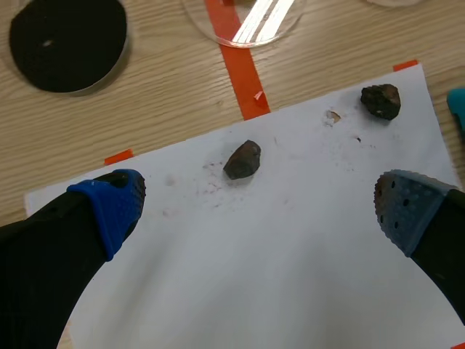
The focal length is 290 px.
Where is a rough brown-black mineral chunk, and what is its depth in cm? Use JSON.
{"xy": [243, 163], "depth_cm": 18.5}
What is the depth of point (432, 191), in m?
0.077
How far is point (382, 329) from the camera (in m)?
0.205
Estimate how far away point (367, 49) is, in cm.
20.7
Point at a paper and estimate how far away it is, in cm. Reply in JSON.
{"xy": [277, 259], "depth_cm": 20.3}
